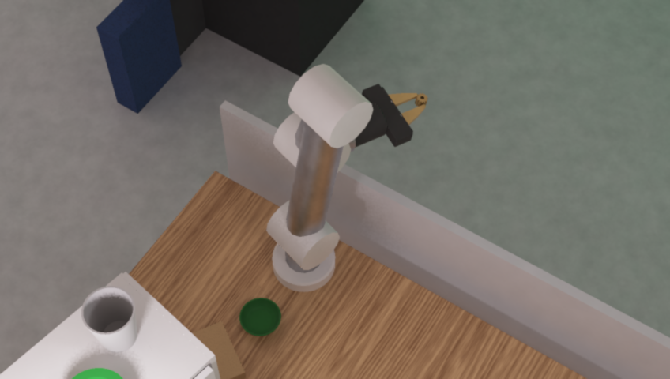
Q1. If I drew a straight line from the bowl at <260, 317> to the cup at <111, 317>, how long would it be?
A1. 0.45 meters

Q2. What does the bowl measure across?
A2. 0.08 meters

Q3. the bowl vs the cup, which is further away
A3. the bowl

